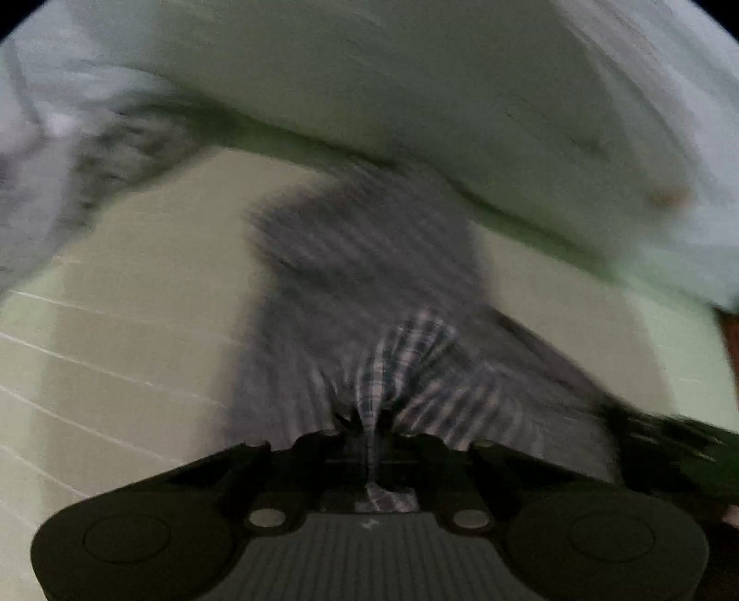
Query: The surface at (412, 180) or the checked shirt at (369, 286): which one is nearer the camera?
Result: checked shirt at (369, 286)
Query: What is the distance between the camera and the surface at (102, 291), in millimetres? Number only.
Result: 240
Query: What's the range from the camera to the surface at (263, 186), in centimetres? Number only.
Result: 33
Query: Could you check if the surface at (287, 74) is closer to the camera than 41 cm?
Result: yes
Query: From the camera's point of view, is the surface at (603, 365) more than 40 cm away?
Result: no
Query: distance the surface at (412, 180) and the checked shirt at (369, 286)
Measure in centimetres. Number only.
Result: 15
